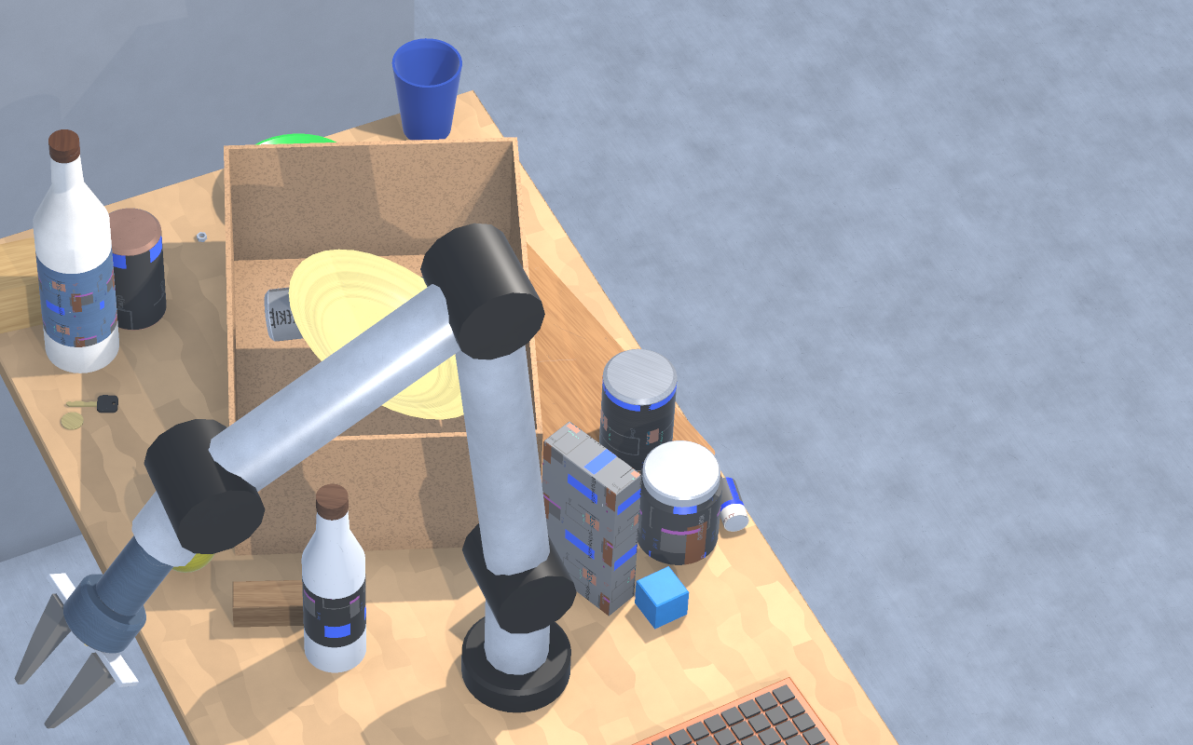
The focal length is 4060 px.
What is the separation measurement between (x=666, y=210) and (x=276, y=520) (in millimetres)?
1514

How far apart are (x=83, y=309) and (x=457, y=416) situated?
41.1 cm

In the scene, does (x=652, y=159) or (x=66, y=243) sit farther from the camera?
(x=652, y=159)

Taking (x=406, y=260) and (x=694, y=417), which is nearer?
(x=406, y=260)

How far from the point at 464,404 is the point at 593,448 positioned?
305 mm

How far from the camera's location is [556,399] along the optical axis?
415.7 centimetres

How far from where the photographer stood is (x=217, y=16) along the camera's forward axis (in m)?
4.455

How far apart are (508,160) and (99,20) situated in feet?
1.681

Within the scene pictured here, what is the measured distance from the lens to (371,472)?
392.7cm

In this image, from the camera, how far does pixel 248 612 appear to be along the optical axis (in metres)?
3.931

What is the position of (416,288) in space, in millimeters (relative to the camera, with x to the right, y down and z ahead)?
(-182, -85, 4093)

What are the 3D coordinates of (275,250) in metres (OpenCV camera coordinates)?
(-0.337, -0.128, 4.257)

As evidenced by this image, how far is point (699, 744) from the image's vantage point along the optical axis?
12.645 feet

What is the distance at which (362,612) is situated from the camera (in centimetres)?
387.3

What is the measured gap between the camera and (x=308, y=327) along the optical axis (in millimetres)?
3959

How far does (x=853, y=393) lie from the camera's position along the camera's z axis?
5.182m

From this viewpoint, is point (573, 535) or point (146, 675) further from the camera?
point (146, 675)
